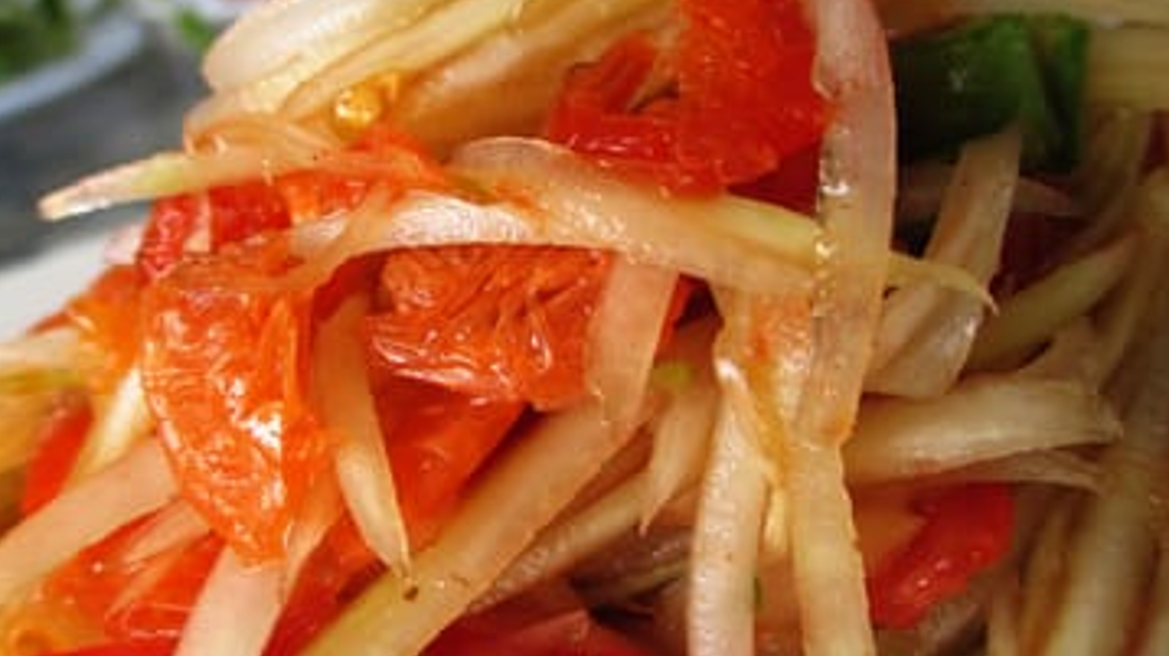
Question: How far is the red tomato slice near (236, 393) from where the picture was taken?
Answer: 221 millimeters.

